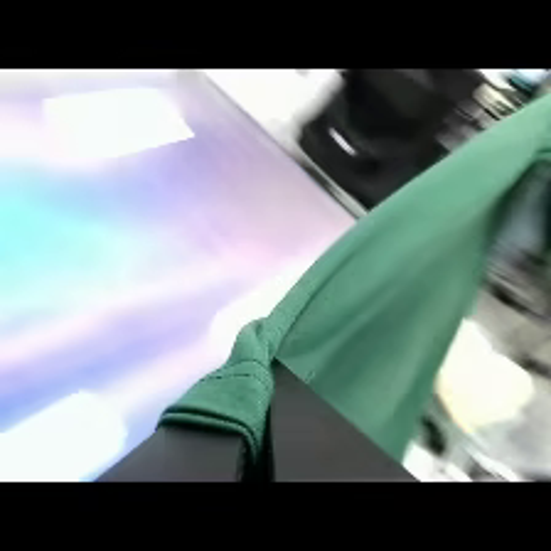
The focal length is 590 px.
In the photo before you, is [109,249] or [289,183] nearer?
[109,249]

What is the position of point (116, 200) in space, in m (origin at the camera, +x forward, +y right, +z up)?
(0.910, -0.215, 0.131)

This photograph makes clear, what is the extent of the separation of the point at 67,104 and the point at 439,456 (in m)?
0.850

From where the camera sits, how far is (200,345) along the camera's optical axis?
2.721 ft

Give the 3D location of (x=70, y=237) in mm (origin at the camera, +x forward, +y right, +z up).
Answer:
(814, -257, 66)

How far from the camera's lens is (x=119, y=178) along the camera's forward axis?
3.092ft

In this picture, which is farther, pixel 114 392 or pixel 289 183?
pixel 289 183

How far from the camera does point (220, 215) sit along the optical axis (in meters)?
1.024

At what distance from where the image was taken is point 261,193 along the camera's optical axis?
1.137 meters

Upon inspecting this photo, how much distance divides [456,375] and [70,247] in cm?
64.5

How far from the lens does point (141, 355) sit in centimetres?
76.3

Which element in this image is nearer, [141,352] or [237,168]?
[141,352]

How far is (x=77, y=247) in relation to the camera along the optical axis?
811 mm

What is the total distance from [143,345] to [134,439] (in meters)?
0.131

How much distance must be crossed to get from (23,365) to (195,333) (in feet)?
0.811

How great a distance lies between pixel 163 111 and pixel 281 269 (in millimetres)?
389

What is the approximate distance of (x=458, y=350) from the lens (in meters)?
1.014

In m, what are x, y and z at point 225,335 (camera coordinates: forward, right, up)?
(0.865, -0.046, -0.074)

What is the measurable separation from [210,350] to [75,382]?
0.206 m

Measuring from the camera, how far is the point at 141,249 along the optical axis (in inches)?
34.32

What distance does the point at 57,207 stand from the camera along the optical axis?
835 millimetres
